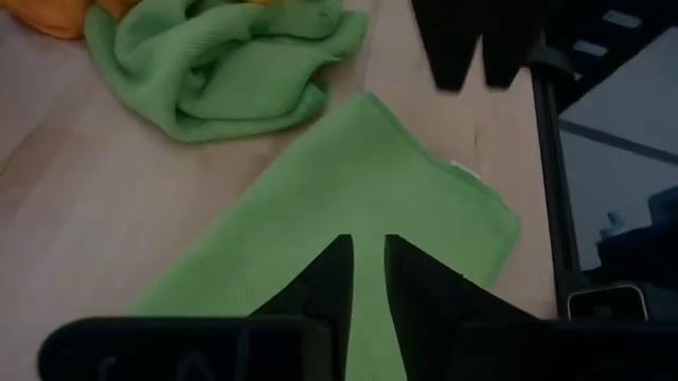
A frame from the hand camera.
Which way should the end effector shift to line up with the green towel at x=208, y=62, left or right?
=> left
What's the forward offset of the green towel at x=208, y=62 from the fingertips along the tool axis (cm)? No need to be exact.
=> 14 cm
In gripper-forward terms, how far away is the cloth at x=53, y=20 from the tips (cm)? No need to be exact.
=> 15 cm
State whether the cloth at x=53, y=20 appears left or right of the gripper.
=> left
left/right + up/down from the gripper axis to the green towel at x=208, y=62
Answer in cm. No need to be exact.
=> left by 10 cm, up by 6 cm
